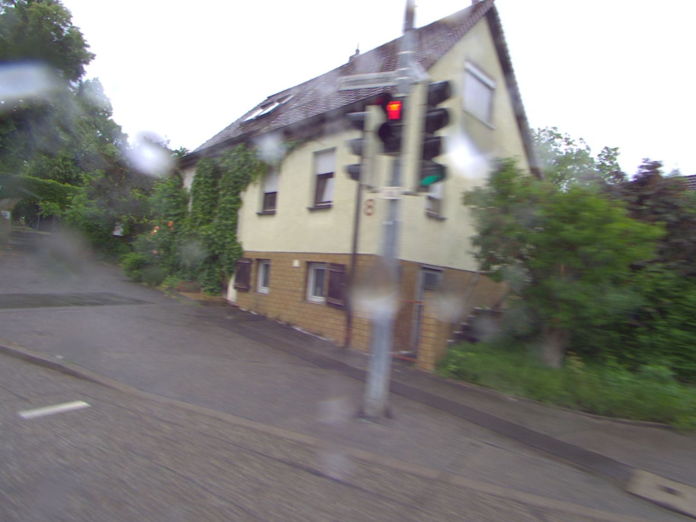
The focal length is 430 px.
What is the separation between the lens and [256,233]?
1071 cm

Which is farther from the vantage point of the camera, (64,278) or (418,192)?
(64,278)

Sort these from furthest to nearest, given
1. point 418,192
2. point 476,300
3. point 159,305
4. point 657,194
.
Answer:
point 476,300
point 159,305
point 657,194
point 418,192

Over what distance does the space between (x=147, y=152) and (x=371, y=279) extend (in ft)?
53.1

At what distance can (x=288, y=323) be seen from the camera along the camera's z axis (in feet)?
30.5

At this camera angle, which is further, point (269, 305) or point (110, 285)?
point (110, 285)

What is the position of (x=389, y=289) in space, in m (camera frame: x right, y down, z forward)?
(0.42, 0.28, 4.37)

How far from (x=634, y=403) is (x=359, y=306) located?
437 cm

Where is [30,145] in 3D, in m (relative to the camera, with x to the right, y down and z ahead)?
(-13.55, -4.72, 18.18)

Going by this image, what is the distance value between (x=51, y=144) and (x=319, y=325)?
60.0 feet

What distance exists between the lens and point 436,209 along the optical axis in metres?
9.35

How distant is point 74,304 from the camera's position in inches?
322

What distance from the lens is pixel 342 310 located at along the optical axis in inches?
324

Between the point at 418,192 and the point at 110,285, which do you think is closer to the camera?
the point at 418,192

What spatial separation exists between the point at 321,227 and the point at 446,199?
277 cm

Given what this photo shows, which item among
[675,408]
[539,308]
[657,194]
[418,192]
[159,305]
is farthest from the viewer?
[159,305]

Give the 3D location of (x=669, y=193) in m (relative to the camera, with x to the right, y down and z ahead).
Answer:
(5.73, -1.15, 7.80)

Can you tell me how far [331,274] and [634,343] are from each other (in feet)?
17.8

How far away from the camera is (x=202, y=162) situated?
12569 millimetres

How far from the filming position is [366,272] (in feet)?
25.8

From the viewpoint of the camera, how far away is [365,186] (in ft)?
14.5

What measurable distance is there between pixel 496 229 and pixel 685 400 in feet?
11.0

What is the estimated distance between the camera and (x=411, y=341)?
339 inches
